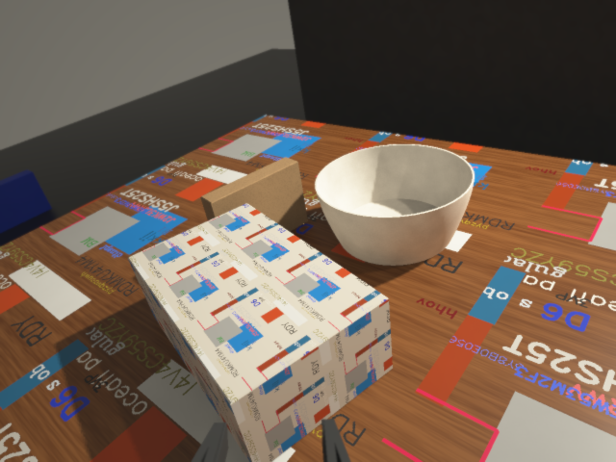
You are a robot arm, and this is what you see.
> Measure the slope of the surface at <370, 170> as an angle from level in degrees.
76
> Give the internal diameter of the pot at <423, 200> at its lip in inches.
5.5
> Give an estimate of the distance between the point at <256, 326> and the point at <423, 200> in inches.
10.6
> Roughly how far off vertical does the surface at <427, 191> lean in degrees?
18
